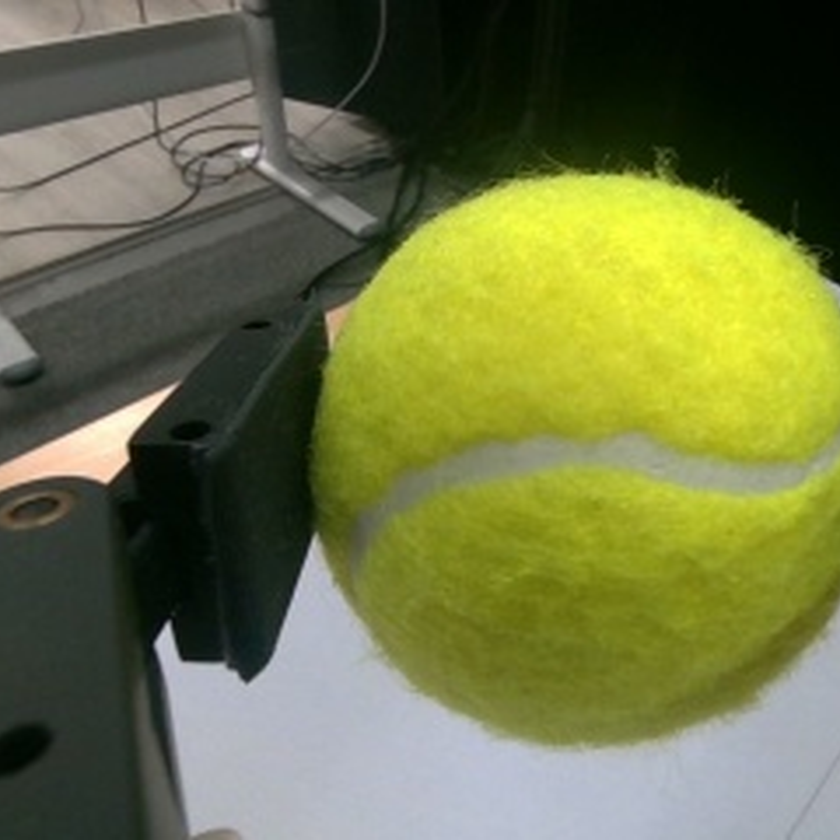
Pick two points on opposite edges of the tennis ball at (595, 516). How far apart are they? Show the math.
Actual span ~ 6.5 cm
Opposite edges: (595, 176), (595, 743)
Span in the image = 743 - 176 = 567 px
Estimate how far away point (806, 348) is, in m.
0.08
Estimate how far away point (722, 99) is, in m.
1.39
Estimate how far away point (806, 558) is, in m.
0.08
